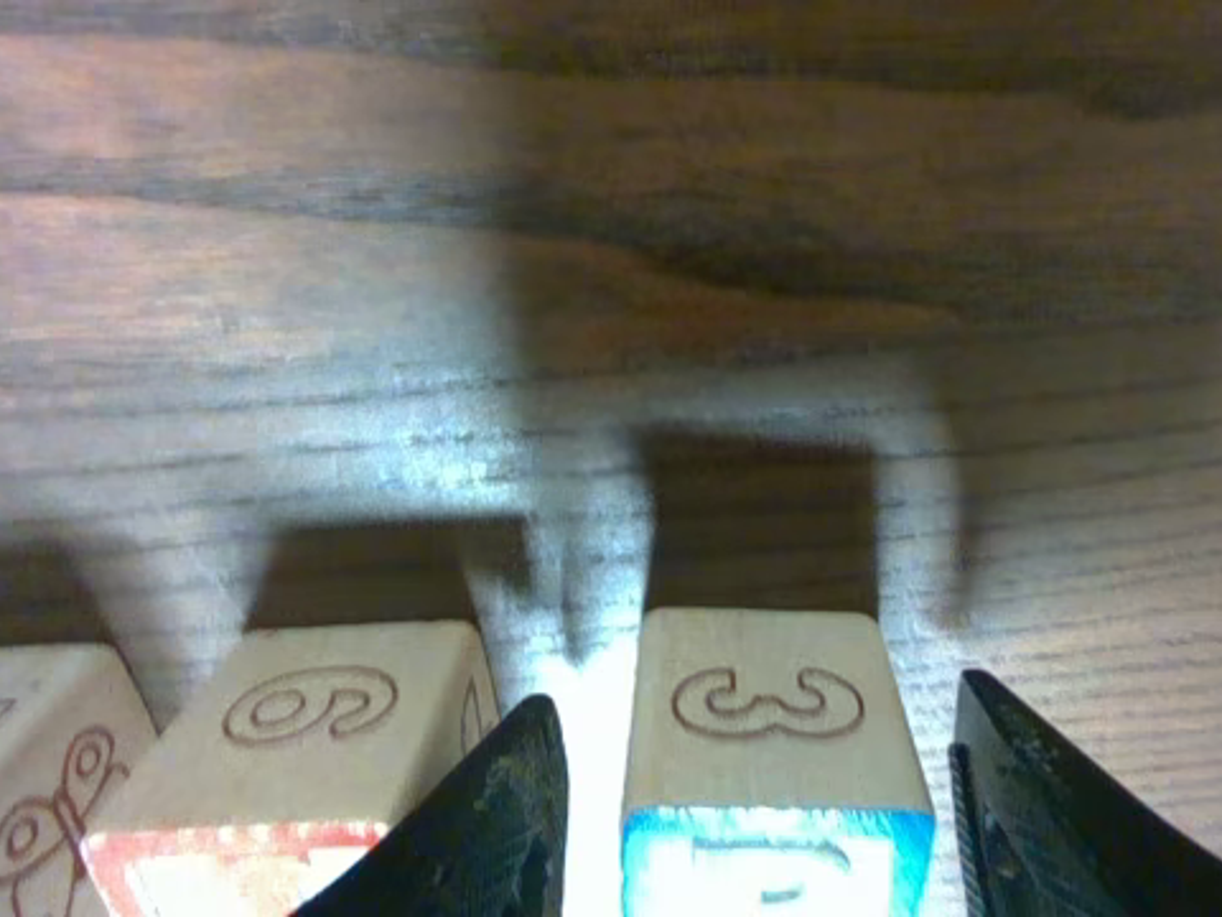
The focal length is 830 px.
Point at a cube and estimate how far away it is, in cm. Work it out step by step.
Position in the image: (777, 806)
Endpoints: (630, 762), (917, 762)
Size in the image = 917 − 630 = 287 px
True size ≈ 2.9 cm
Depth = focal length × true size / size in the image = 830 × 2.9 / 287 = 8.4 cm
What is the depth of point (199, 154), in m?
0.078
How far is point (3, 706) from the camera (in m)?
0.091
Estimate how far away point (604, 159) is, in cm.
8.0
